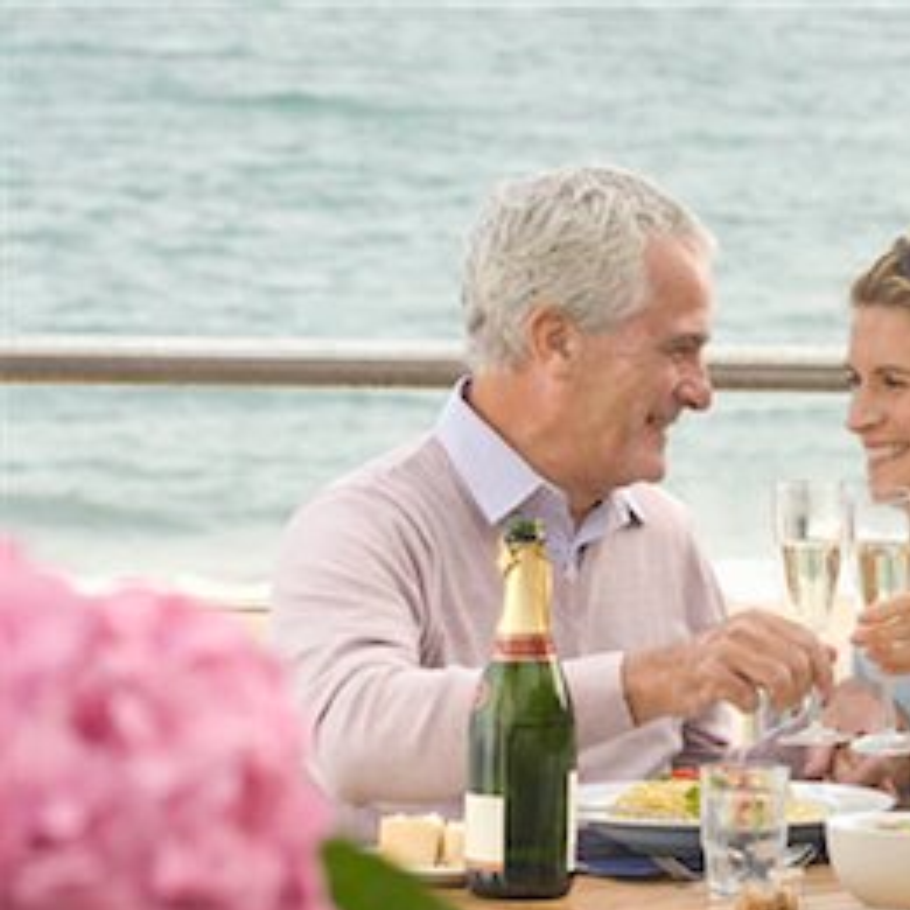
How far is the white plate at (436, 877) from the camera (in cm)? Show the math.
Opposite edges: (407, 870), (466, 879)
Actual span ≈ 4.7 cm
Span in the image = √((466 − 407)² + (879 − 870)²) = 60 px
Focal length ≈ 4800 px
Distance = focal length × actual span / span in the image = 4800 × 4.7 / 60 = 376.0 cm
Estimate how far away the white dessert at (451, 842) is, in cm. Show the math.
Opposite edges: (454, 820), (452, 868)
Actual span ≈ 3.8 cm
Span in the image = √((454 − 452)² + (868 − 820)²) = 48 px
Distance = focal length × actual span / span in the image = 4800 × 3.8 / 48 = 380.0 cm
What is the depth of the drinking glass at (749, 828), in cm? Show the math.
Opposite edges: (737, 760), (733, 896)
Actual span ≈ 9.9 cm
Span in the image = √((737 − 733)² + (896 − 760)²) = 136 px
Distance = focal length × actual span / span in the image = 4800 × 9.9 / 136 = 349.4 cm
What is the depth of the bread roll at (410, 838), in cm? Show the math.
Opposite edges: (377, 841), (443, 841)
Actual span ≈ 5.1 cm
Span in the image = 443 − 377 = 66 px
Distance = focal length × actual span / span in the image = 4800 × 5.1 / 66 = 370.9 cm
